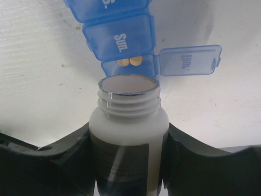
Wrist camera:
the spot at (118,149) camera range: 8.4 centimetres
less depth (the spot at (184,112) vs the white plastic bottle near (128,122)): the white plastic bottle near (128,122)
the spot at (76,75) depth from viewpoint: 15.4 centimetres
depth of the spot at (120,167): 8.9 centimetres
the spot at (91,157)/the spot at (130,67) closer to camera: the spot at (91,157)
distance camera to the spot at (242,19): 11.2 centimetres
